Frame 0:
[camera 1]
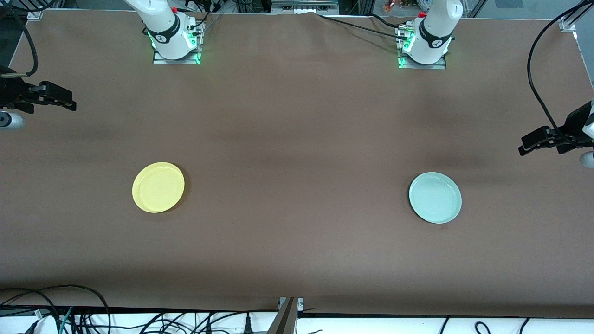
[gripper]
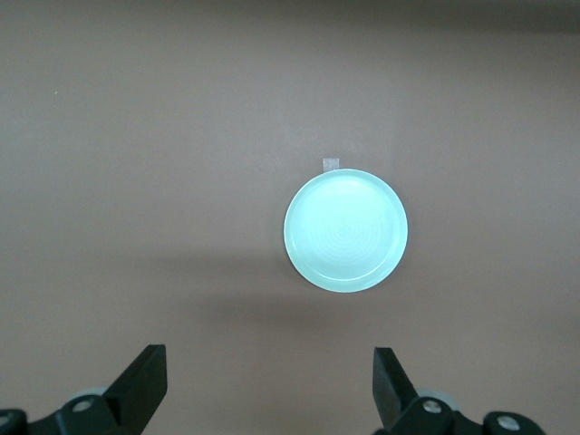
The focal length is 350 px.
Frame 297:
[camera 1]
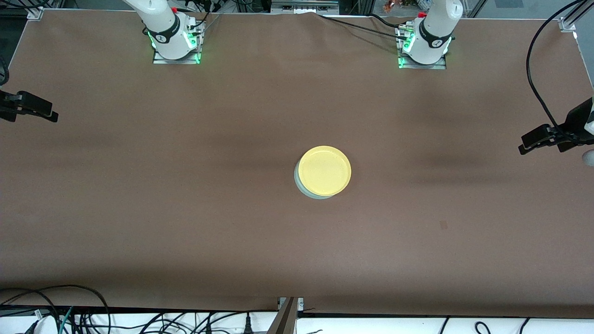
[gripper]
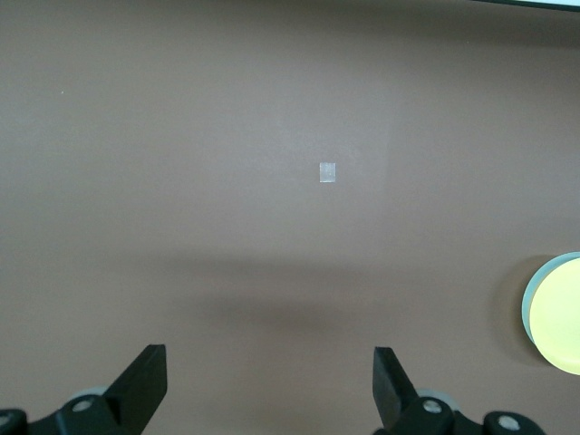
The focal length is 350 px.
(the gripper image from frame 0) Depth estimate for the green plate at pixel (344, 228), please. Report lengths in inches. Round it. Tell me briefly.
21 in from the camera.

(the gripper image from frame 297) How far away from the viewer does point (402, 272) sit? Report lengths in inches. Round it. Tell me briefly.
Somewhere near 22 in.

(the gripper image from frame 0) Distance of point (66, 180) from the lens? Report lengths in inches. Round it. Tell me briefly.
The camera is 21 in from point (66, 180).

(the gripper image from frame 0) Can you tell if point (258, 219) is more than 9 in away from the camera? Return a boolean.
True

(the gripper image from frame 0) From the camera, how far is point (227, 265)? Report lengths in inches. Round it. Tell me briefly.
Its depth is about 21 in.

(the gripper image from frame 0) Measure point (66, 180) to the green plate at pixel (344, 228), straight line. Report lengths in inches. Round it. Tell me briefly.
Somewhere around 17 in.

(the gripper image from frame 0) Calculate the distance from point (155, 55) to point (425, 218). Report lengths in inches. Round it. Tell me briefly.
Best guess: 19 in.

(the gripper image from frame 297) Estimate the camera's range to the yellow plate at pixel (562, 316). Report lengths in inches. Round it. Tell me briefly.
Depth: 22 in.

